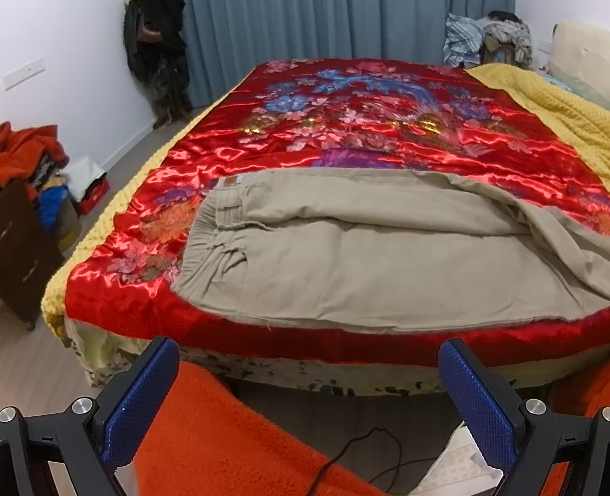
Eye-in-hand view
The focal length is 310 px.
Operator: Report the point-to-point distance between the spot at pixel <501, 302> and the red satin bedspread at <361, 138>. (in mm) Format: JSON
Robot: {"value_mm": 495}
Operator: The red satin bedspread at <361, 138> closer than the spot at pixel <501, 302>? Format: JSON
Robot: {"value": false}
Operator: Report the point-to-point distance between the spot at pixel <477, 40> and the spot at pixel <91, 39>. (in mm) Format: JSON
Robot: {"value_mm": 2807}
